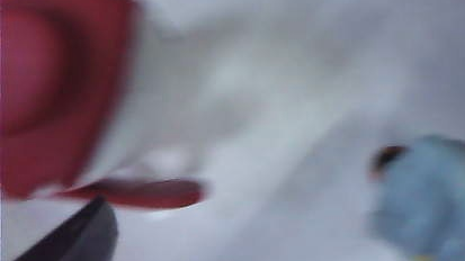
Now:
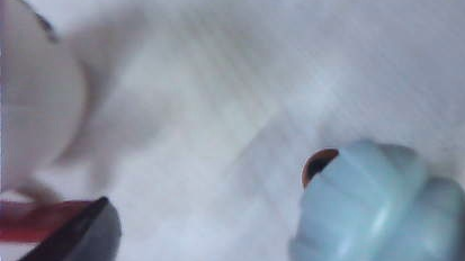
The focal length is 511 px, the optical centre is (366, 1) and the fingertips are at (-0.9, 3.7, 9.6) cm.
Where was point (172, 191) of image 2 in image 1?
[256, 175]
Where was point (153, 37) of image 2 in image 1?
[245, 42]
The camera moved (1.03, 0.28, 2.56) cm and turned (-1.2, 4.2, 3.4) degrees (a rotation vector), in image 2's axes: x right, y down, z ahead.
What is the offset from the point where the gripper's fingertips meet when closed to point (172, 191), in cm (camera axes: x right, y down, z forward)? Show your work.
In image 1: (256, 175)
Lens distortion: small
Without the rotation = (256, 175) rotated by (1.2, -4.2, -3.4) degrees = (227, 174)
Shift in x = 227 - 172 = 55 px
Pixels from centre = 227 - 366 = -139 px
Depth = (focal length · move right - pixels from centre · move ahead) / shift = (511 · 1.03 - (-139) · 2.56) / 55 = (526.33 - (-355.84)) / 55 = 882.17 / 55 = 16.0 cm
Right of the camera = (x - centre x) · depth / focal length = (172 - 366) · 16.0 / 511 = -6.1 cm
Down from the camera = (y - centre y) · depth / focal length = (191 - 1) · 16.0 / 511 = 5.9 cm
From the fingertips = (right, down, depth) - fingertips = (-6.1, 5.9, 16.0) - (-0.9, 3.7, 9.6) = (-5.2, 2.2, 6.4) cm
Would the fingertips close on that exact spot? no
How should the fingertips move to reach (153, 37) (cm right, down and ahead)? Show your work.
In image 1: (245, 42)
Lens distortion: small
Without the rotation = (245, 42) rotated by (1.2, -4.2, -3.4) degrees = (207, 40)
Shift in x = 207 - 153 = 54 px
Pixels from centre = 207 - 366 = -159 px
Depth = (focal length · move right - pixels from centre · move ahead) / shift = (511 · 1.03 - (-159) · 2.56) / 54 = (526.33 - (-407.04)) / 54 = 933.37 / 54 = 17.3 cm
Right of the camera = (x - centre x) · depth / focal length = (153 - 366) · 17.3 / 511 = -7.2 cm
Down from the camera = (y - centre y) · depth / focal length = (37 - 1) · 17.3 / 511 = 1.2 cm
From the fingertips = (right, down, depth) - fingertips = (-7.2, 1.2, 17.3) - (-0.9, 3.7, 9.6) = (-6.3, -2.5, 7.7) cm
Would the fingertips close on that exact spot? no
